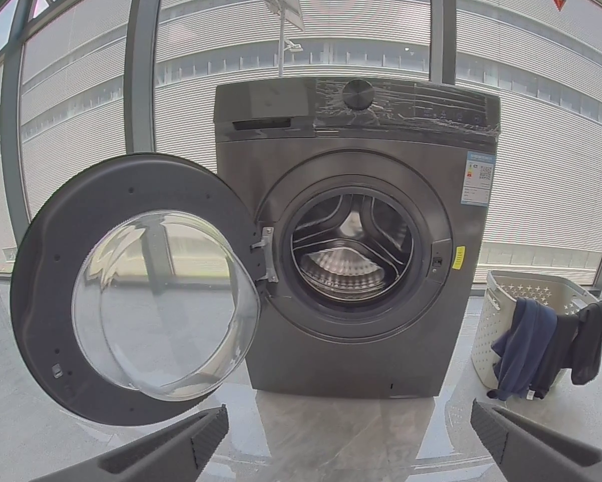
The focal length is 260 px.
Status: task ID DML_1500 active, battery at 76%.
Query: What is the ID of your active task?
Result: The active task ID is DML_1500.
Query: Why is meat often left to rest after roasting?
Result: Resting lets the juices settle back through the meat, so it stays moister when cut.
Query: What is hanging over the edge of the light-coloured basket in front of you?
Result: Dark pieces of clothing are hanging over the edge of the basket.
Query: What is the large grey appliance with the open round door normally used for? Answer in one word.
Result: Washing
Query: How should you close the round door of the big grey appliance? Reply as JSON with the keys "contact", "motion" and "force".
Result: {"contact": "outer rim, away from the hinge", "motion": "swing it around its hinge until it latches", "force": "gentle, with a firm push at the end"}
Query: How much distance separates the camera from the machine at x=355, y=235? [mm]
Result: 836 millimeters
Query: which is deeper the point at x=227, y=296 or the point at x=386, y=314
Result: the point at x=386, y=314
